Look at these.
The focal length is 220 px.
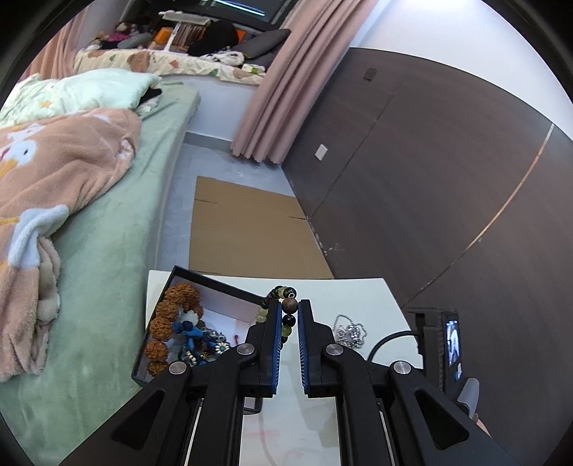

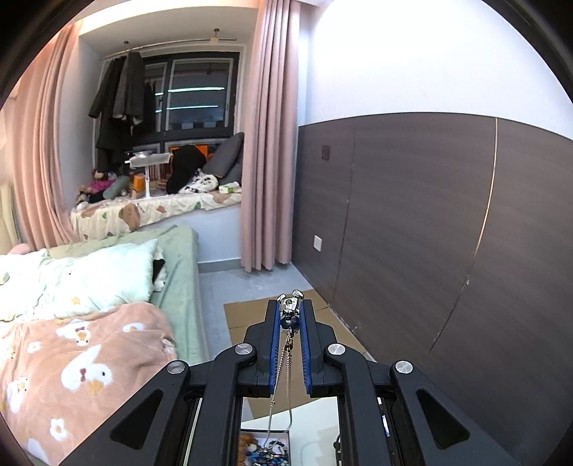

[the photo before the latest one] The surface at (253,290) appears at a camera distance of 29.2 cm.
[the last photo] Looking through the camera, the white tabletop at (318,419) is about 39.0 cm away.
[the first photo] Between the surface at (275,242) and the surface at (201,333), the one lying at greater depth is the surface at (275,242).
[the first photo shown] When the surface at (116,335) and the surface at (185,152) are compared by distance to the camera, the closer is the surface at (116,335).
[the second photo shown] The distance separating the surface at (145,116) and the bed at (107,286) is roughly 218.3 cm.
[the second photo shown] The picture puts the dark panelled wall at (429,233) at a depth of 70.6 cm.
